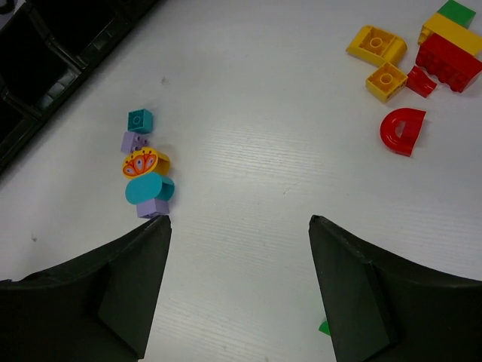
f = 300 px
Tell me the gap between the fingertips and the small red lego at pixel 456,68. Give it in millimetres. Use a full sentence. The separation between the fingertips and the small red lego at pixel 456,68 measures 302 millimetres.
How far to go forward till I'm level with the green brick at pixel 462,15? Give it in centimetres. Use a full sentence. The axial distance from the jaws to the green brick at pixel 462,15 is 25.3 centimetres.
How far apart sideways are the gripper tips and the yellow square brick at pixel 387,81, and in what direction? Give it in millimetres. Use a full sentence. The left-right offset of the yellow square brick at pixel 387,81 with respect to the end effector is 170 millimetres right.
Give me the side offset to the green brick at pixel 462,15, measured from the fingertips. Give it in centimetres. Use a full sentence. In the left-right direction, the green brick at pixel 462,15 is displaced from the claw by 23.4 centimetres right.
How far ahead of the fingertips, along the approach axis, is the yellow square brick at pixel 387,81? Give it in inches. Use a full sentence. Depth-wise, along the approach, the yellow square brick at pixel 387,81 lies in front of the fingers by 9.0 inches.
